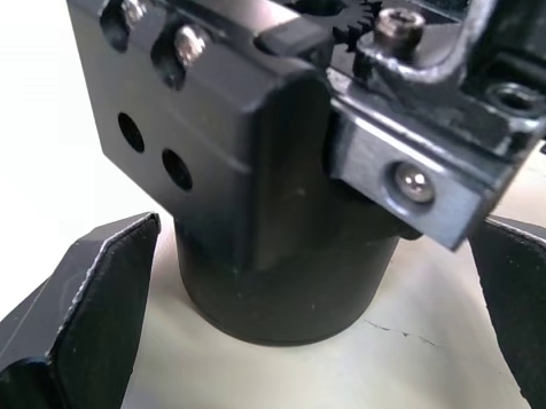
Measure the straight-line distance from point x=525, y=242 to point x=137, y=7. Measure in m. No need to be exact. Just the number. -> 0.07
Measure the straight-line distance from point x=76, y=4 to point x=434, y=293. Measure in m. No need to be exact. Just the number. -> 0.09
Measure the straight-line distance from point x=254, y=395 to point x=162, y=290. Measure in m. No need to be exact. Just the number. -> 0.03
